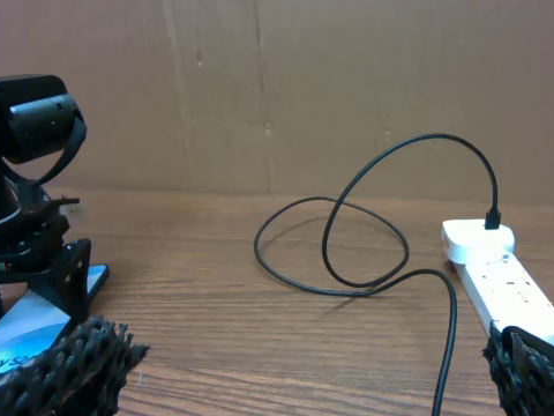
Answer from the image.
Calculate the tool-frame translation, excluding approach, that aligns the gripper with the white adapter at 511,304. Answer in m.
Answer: right by 0.179m and down by 0.152m
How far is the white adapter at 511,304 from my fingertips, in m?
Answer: 0.309m
